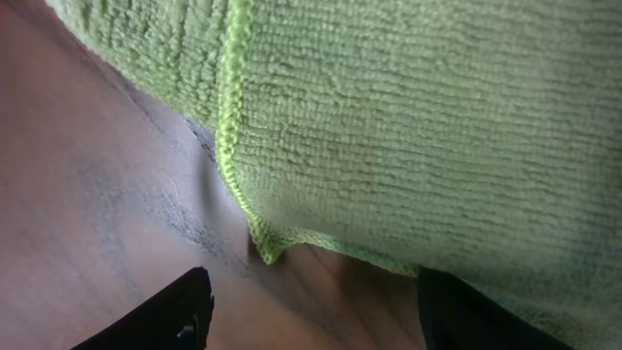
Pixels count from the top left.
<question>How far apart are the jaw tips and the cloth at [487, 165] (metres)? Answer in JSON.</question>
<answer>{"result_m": 0.060}</answer>
